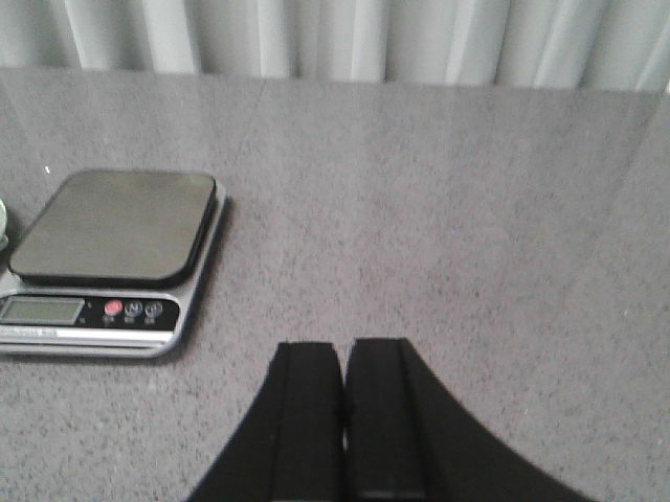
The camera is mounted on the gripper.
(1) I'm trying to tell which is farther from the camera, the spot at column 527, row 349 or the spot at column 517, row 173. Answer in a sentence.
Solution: Of the two, the spot at column 527, row 349 and the spot at column 517, row 173, the farther is the spot at column 517, row 173.
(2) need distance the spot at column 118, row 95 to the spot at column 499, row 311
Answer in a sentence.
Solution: Between the spot at column 118, row 95 and the spot at column 499, row 311, the distance is 55.5 cm.
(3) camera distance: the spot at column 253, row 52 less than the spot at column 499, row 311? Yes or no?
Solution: No
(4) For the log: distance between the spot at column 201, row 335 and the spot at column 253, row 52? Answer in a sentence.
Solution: Between the spot at column 201, row 335 and the spot at column 253, row 52, the distance is 49.2 cm.
